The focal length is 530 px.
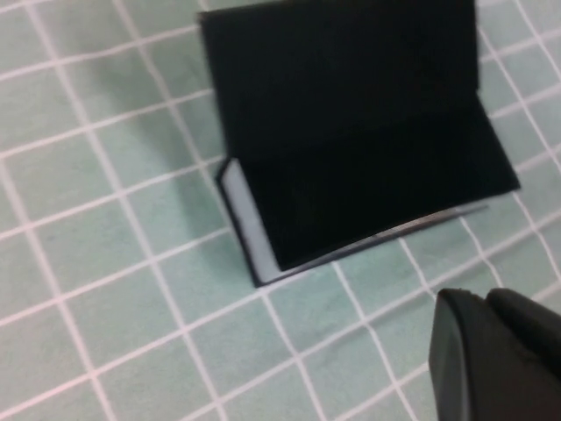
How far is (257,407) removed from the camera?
0.26 meters

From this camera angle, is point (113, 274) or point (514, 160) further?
point (514, 160)

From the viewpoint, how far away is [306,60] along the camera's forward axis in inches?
10.30

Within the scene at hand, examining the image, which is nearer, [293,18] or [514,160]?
[293,18]

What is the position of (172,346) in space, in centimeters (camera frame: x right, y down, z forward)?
(-5.1, 6.3, 26.1)

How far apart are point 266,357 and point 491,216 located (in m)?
0.17

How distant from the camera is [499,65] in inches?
14.67

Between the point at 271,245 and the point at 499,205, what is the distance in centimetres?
17.1

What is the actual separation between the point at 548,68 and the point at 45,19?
335 mm

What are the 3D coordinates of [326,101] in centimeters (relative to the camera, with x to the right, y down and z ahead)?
(2.5, -5.9, 27.0)

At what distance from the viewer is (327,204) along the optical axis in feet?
0.87

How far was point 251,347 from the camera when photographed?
0.889ft

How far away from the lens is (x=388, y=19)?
27.7 cm

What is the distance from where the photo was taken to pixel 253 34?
0.25 m

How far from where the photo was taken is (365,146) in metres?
0.28

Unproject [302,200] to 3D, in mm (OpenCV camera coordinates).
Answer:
(13, -9, 262)

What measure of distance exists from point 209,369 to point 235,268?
52mm

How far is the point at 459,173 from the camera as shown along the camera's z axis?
0.29 meters

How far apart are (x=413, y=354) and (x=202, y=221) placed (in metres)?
0.14

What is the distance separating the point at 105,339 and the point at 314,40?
0.580 ft
